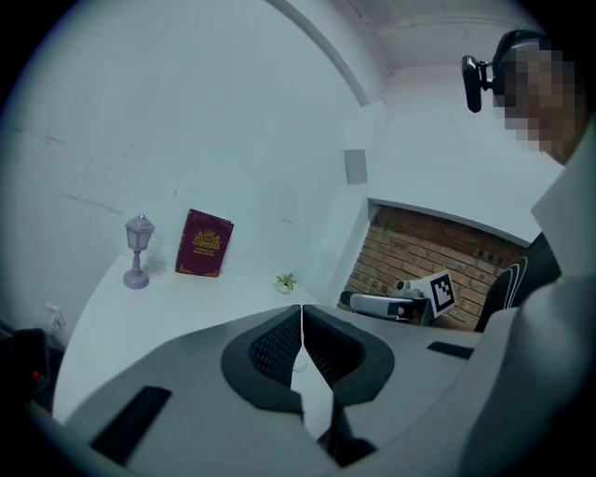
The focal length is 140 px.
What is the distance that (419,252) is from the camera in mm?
685

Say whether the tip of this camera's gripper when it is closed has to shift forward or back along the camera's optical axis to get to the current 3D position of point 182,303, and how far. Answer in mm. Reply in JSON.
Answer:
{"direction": "forward", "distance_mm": 183}

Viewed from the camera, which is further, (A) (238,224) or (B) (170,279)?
(A) (238,224)

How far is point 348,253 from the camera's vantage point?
881 mm

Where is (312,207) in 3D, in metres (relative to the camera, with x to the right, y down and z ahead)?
(0.076, -0.163, 0.760)

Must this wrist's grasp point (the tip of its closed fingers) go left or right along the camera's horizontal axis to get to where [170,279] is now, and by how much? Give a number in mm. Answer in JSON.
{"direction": "left", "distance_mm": 415}

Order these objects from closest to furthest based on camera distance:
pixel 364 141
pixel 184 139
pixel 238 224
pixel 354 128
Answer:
pixel 184 139 → pixel 238 224 → pixel 364 141 → pixel 354 128

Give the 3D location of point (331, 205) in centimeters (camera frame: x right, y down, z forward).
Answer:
(20.9, -19.8, 85.8)

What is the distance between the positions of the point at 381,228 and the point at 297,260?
61.1 centimetres

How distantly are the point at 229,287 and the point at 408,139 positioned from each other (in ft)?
4.432

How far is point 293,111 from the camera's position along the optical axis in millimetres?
515

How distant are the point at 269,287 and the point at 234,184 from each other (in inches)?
17.83

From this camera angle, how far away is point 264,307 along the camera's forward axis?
450 millimetres

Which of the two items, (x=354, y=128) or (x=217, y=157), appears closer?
(x=217, y=157)

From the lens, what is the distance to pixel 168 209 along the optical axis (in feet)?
1.178

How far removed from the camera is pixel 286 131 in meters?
0.534

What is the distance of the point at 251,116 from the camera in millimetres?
425

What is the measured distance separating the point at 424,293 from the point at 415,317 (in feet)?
0.137

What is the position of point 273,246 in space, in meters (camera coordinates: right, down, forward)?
(-0.122, 0.046, 0.671)

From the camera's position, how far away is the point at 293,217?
699mm

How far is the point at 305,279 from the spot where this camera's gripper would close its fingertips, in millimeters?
815

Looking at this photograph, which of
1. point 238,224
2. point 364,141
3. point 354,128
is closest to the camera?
point 238,224

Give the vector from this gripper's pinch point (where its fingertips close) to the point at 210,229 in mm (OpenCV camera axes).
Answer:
(-309, -79, 327)

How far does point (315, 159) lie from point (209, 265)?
2.274ft

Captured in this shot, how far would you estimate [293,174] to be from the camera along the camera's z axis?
0.628 meters

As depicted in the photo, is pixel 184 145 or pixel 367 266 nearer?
pixel 184 145

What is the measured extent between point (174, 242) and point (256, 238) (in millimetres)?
323
